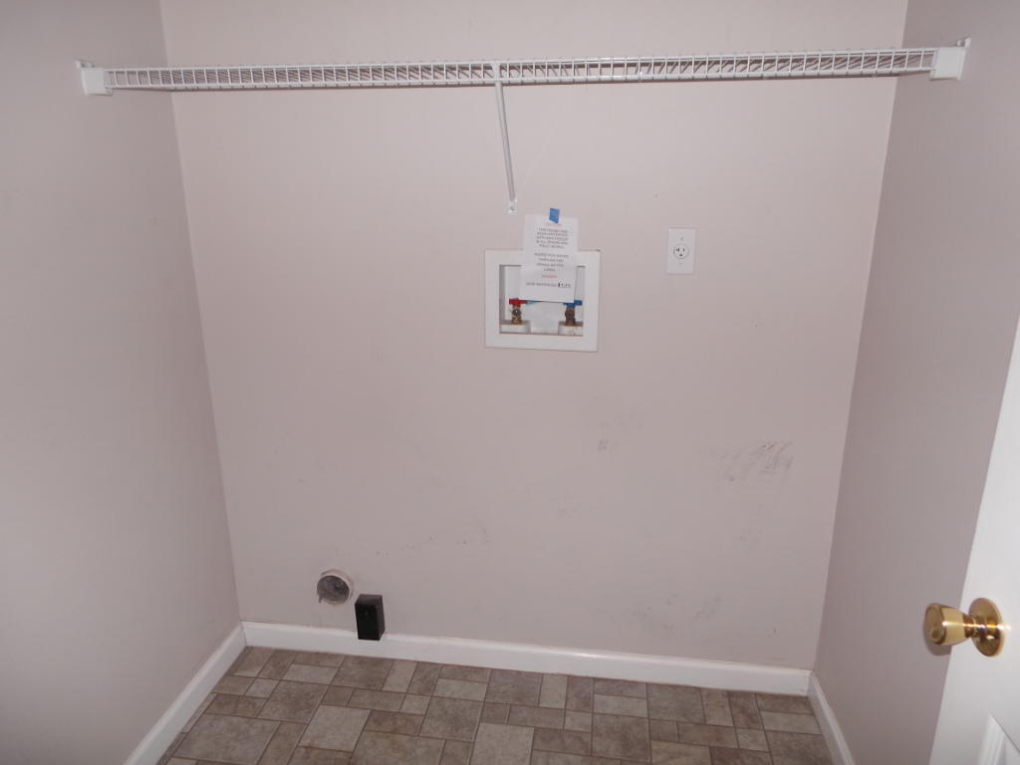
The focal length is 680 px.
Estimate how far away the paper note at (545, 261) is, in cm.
176.2
